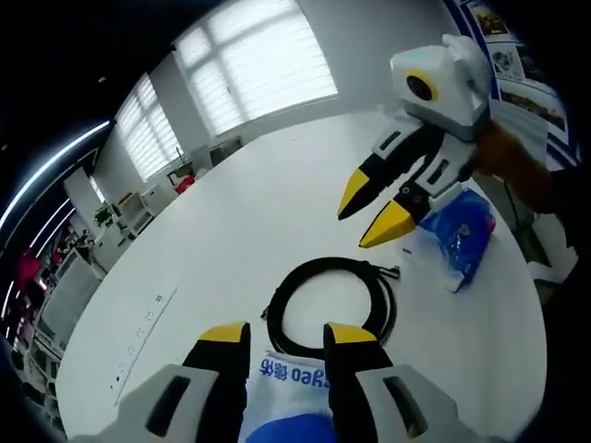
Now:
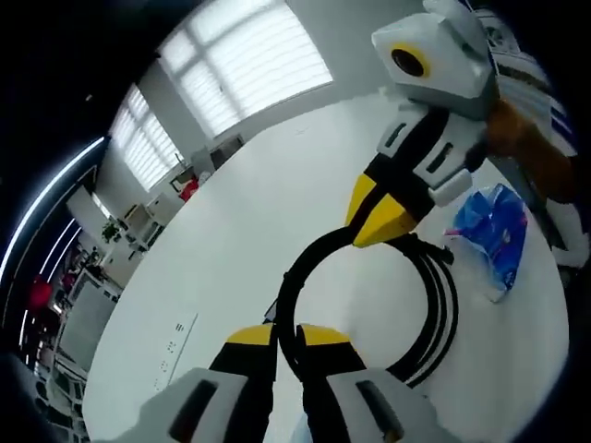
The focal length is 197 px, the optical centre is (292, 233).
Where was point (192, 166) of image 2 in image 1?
[191, 162]
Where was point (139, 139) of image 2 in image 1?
[143, 129]
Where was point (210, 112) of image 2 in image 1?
[215, 110]
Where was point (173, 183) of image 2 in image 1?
[170, 176]
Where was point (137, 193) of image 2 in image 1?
[134, 181]
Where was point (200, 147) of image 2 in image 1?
[201, 144]
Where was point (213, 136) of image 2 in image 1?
[215, 134]
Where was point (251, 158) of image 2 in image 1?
[248, 159]
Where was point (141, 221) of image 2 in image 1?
[134, 209]
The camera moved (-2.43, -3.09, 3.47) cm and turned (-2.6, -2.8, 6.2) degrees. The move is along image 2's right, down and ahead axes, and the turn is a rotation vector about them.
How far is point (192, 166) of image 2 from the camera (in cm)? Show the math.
In image 1: (191, 162)
Lens distortion: too large to triangulate
Depth by eye ≈ 210.8 cm
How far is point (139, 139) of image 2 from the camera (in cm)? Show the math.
In image 1: (143, 129)
Lens distortion: too large to triangulate
Depth by eye ≈ 253.3 cm
